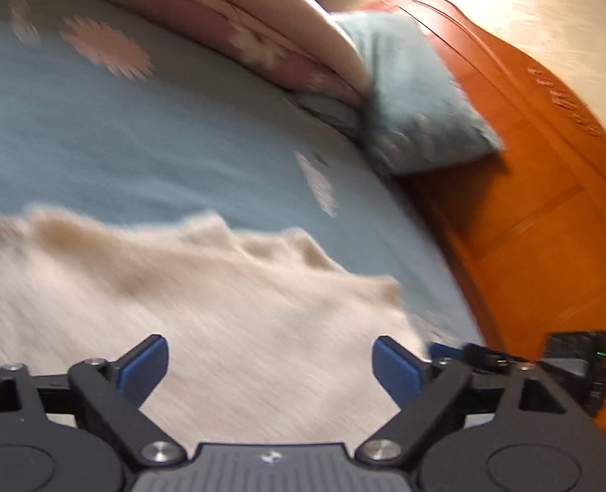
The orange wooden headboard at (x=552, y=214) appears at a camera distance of 75.0 cm.
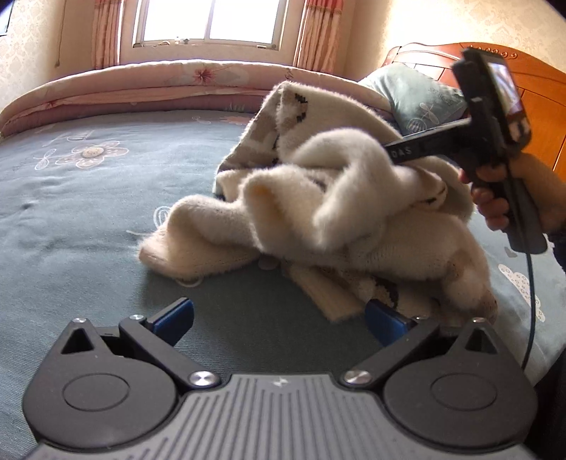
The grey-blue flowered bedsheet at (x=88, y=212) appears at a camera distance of 27.5 cm.
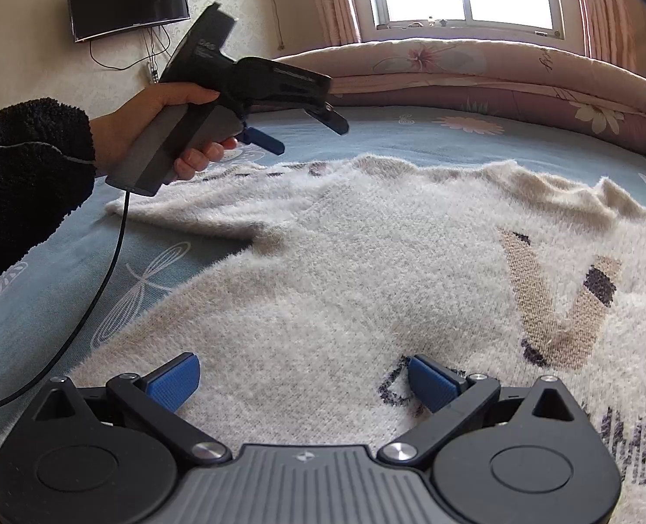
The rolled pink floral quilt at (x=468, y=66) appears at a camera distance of 64.4 cm.
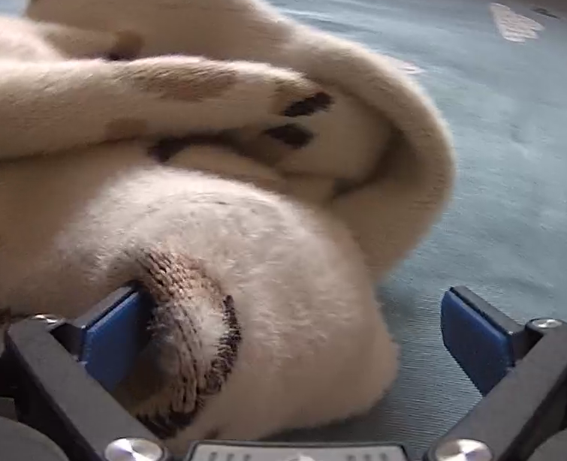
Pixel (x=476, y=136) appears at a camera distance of 43.4 cm.
